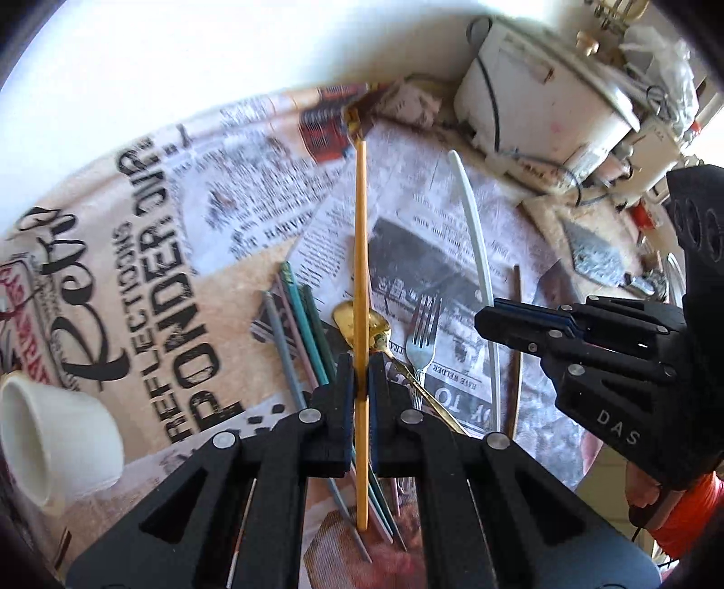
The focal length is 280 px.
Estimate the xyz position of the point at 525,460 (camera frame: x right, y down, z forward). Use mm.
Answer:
(44, 45, 55)

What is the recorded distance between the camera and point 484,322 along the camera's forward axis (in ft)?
0.457

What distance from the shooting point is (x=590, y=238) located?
0.315 m

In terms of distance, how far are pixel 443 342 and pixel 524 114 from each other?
28.9cm

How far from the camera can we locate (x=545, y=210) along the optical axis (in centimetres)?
31.1

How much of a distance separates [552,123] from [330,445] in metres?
0.373

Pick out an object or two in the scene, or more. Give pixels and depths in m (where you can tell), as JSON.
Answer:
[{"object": "gold spoon", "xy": [378, 329], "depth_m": 0.207}, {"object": "silver fork", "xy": [423, 330], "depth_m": 0.225}, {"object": "white cup", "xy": [54, 435]}, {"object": "yellow chopstick", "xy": [360, 253], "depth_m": 0.137}]

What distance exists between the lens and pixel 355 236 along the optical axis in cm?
14.1

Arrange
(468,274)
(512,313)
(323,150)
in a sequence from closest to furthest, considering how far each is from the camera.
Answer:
1. (512,313)
2. (468,274)
3. (323,150)

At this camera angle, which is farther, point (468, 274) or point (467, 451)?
point (468, 274)

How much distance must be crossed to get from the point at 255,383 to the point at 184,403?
0.197ft

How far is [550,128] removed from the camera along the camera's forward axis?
0.235 meters

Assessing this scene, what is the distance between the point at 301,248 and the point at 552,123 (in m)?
0.321

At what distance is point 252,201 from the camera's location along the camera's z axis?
0.766 ft

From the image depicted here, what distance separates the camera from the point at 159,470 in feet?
0.446

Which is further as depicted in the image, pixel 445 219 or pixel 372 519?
pixel 445 219

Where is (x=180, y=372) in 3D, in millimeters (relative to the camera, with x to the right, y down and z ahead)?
(-137, 60, 171)

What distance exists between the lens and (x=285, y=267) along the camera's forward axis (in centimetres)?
21.6
